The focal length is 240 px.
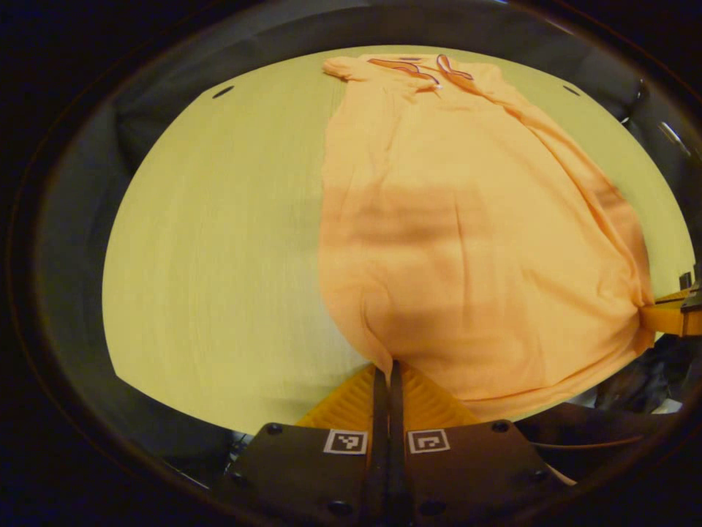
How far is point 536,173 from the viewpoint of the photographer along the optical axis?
16.5 cm

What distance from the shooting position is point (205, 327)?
0.540 feet

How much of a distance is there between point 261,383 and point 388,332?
4.29 inches

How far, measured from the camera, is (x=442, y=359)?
0.140 metres

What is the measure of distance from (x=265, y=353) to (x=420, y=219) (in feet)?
0.524

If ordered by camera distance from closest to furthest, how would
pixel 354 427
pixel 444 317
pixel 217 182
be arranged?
pixel 354 427
pixel 444 317
pixel 217 182

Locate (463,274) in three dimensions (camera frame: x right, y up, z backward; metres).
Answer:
(0.079, -0.009, -0.150)

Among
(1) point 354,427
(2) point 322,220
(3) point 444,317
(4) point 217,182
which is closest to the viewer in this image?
(1) point 354,427

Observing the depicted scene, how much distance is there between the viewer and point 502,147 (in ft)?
0.571

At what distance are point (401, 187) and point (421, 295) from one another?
0.090m

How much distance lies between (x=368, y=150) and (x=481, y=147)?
111 millimetres

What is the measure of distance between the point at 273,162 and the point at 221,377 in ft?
0.730

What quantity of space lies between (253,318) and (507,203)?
230 millimetres

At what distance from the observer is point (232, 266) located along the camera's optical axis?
17.5cm

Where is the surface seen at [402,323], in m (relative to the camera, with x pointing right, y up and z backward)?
(0.034, -0.045, -0.148)

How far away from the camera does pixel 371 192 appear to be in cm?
16.7

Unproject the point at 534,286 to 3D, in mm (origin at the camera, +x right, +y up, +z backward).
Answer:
(145, -21, -145)

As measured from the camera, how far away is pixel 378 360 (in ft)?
0.461

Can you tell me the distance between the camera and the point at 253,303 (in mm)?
164

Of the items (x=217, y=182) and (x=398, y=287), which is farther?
(x=217, y=182)

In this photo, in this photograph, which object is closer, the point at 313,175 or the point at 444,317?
the point at 444,317

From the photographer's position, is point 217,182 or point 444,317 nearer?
point 444,317

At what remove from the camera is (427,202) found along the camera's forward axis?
16.3cm
